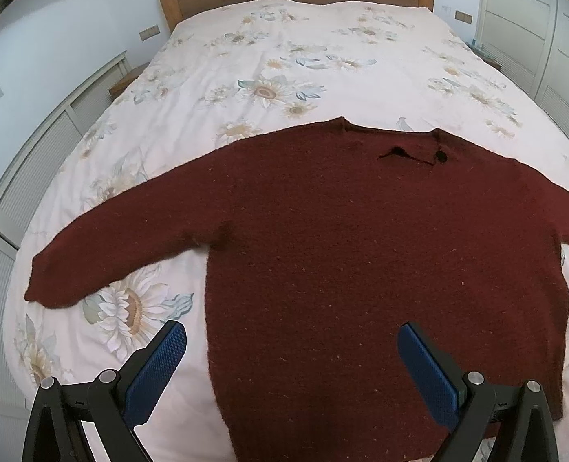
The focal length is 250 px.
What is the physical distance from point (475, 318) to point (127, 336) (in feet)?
1.244

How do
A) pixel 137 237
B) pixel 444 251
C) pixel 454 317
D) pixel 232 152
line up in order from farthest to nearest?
pixel 232 152, pixel 137 237, pixel 444 251, pixel 454 317

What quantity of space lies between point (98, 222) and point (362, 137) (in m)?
0.426

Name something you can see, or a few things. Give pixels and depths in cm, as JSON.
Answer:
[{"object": "dark red knitted sweater", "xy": [369, 259], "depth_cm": 24.3}, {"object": "floral bed cover", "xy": [288, 56], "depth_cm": 59.9}]

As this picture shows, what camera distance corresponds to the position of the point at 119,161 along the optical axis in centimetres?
41.1

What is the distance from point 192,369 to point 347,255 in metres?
0.196

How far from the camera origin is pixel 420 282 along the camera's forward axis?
0.726ft

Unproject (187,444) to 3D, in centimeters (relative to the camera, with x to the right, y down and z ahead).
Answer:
(-9.6, 20.2, 16.1)

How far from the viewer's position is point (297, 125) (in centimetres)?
38.6

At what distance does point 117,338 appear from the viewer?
226 millimetres

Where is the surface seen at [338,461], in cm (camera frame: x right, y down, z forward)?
(4.5, 19.4, 14.0)

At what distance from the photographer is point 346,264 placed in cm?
24.4

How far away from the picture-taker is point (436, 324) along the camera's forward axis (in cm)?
19.6

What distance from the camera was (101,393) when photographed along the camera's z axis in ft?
0.168

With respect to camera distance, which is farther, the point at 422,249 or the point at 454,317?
the point at 422,249

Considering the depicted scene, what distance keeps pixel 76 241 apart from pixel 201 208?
23.6cm

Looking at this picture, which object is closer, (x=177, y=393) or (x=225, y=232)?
(x=177, y=393)

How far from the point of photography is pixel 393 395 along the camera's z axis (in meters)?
0.168
